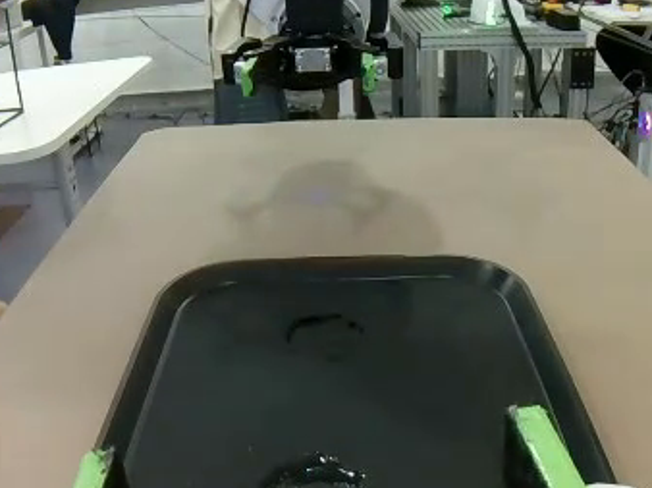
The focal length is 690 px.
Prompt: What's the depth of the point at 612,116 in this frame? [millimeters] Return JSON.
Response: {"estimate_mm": 2765}

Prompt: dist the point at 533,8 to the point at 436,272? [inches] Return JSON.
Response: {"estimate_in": 86.9}

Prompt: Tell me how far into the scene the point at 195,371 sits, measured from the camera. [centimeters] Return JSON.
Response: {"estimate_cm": 42.5}

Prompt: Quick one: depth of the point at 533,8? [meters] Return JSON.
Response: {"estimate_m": 2.413}

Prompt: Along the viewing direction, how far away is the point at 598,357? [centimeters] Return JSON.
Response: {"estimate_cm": 42.6}

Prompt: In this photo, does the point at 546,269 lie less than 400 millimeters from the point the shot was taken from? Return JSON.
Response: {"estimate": false}

